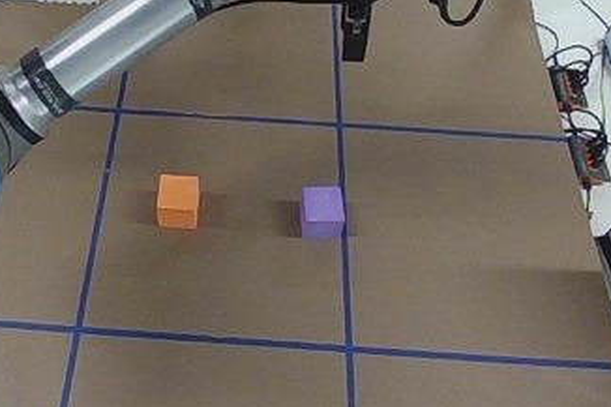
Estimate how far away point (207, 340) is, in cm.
101.0
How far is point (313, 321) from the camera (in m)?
1.028
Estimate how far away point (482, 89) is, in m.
1.279
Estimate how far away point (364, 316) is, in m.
1.033
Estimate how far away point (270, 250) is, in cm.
109.0
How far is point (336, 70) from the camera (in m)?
1.306
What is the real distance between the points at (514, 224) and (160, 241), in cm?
57.2
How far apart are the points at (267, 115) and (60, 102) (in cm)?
56.0
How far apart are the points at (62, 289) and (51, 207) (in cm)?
14.6
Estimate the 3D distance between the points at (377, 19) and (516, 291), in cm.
58.7
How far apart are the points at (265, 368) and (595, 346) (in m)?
0.479
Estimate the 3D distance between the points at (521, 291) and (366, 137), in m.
0.349
